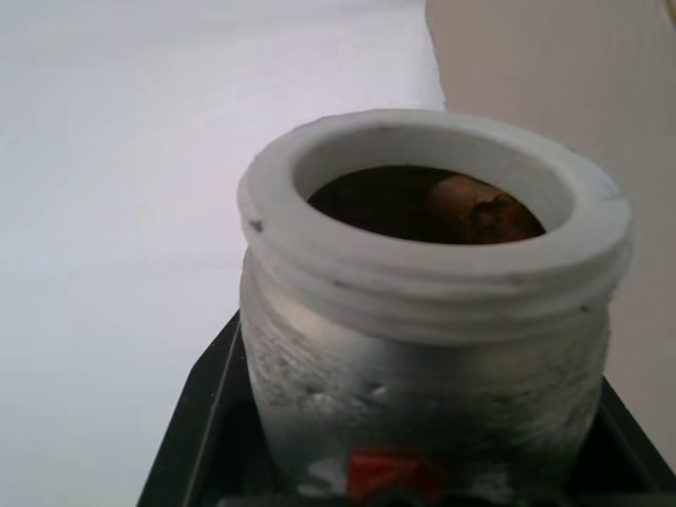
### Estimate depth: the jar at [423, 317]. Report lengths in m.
0.055 m

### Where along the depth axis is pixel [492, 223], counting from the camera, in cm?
6.5 cm

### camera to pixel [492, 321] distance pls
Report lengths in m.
0.056 m

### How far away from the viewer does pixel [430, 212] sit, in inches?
2.7 in

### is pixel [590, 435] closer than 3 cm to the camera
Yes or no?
No

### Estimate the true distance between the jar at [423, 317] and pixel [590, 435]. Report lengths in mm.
36 mm

